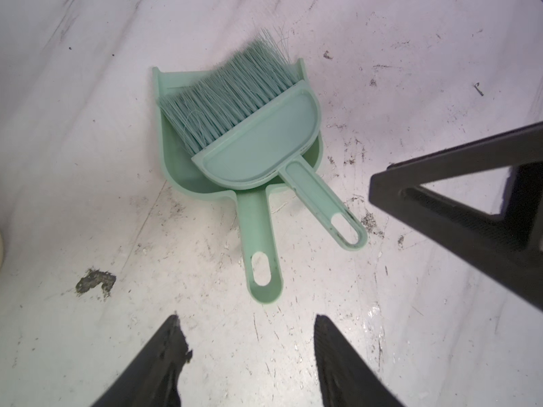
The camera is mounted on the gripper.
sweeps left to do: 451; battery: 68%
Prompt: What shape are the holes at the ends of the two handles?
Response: Elongated ovals

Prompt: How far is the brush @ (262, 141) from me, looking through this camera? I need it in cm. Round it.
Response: Its depth is about 19cm.

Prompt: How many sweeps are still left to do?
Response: There are 451 sweeps left to do.

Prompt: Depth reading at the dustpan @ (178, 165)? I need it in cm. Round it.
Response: The camera is 19cm from the dustpan @ (178, 165).

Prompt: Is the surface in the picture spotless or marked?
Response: Marked with dark spots and scuffs

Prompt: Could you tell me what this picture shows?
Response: A pale green hand brush rests on a matching dustpan on a scuffed whitish surface, with dark gripper parts at the edges of the view.

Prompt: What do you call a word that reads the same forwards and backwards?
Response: A palindrome

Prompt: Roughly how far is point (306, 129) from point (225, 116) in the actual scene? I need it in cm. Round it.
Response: 7cm

